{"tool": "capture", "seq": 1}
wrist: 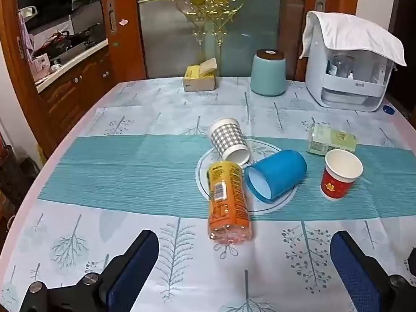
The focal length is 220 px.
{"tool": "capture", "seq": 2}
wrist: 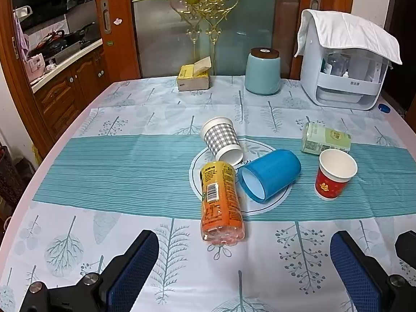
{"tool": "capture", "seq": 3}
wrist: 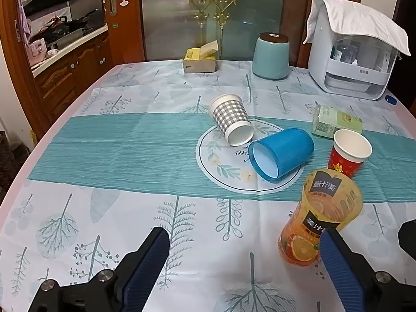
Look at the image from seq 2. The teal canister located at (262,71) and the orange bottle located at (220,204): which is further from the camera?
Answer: teal canister
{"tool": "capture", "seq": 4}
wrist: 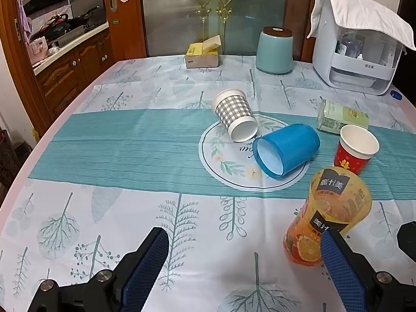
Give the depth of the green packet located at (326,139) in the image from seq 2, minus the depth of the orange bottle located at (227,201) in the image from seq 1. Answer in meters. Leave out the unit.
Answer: 0.124
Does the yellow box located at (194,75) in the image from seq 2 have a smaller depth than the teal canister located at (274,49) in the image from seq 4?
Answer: no
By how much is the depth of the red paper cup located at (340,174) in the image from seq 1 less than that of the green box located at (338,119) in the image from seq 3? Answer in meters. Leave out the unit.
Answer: 0.078
